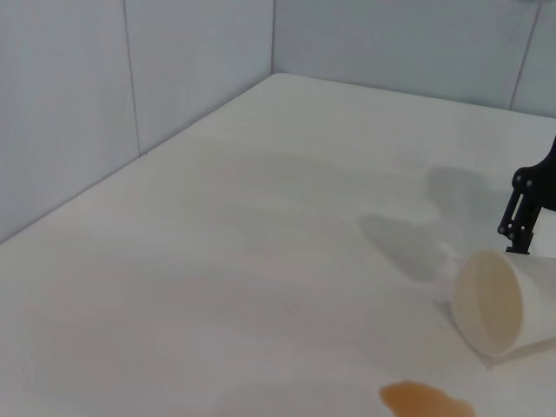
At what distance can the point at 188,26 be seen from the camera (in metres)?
0.65

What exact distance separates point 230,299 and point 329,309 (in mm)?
79

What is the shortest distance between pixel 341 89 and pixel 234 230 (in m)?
0.46

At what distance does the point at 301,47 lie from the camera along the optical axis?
895mm

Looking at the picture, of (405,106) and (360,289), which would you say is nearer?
(360,289)

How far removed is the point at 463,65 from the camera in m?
0.82

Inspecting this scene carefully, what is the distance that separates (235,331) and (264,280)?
0.06 m

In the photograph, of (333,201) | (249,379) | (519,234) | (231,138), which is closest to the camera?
(249,379)

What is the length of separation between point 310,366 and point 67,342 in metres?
0.17

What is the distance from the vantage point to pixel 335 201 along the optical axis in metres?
0.56

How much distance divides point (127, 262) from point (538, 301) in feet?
1.04

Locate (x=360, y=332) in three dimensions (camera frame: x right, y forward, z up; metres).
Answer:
(0.066, 0.399, -0.092)

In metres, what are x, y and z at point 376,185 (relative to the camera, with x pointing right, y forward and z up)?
(0.118, 0.601, 0.029)

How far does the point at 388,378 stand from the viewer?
36.3cm

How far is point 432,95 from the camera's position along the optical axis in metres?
0.86

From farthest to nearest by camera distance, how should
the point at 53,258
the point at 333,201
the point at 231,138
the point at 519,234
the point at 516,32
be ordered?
the point at 516,32 → the point at 231,138 → the point at 333,201 → the point at 53,258 → the point at 519,234

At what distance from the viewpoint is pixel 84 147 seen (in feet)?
1.74

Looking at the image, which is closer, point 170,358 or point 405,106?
point 170,358

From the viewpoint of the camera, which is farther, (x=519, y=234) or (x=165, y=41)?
(x=165, y=41)

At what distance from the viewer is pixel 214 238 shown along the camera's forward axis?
1.615ft

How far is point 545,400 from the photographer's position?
355 mm

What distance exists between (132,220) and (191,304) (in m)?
0.14

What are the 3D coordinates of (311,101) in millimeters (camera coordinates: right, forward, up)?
(61, 823, 170)
